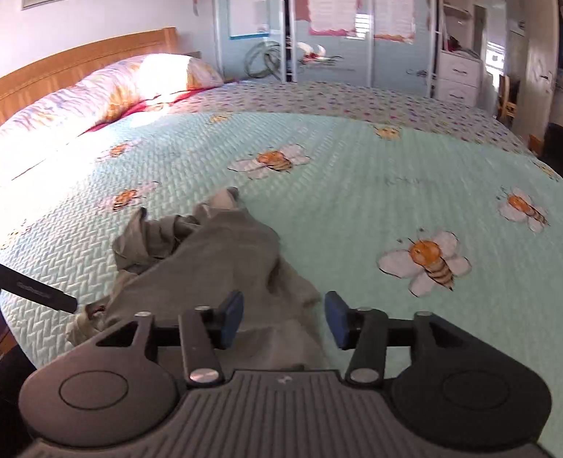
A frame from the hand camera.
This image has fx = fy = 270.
Question: Point 421,24 vs point 440,157: how much deeper into the scene is the first?
Answer: Approximately 0.97 meters

Question: How far is point 279,11 from me, looking through this camera?
Answer: Approximately 1.88 meters

Question: Estimate the distance from the camera to point 96,237.
Answer: Approximately 0.40 meters

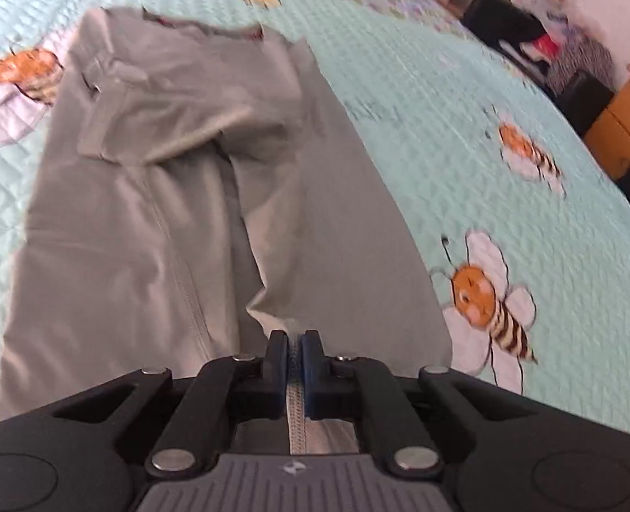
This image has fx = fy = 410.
Question: How far is point 150,138 from me, looking through this camera?
Answer: Approximately 0.23 meters

Question: Estimate the distance from the camera to point 528,355.
Answer: Approximately 0.26 meters

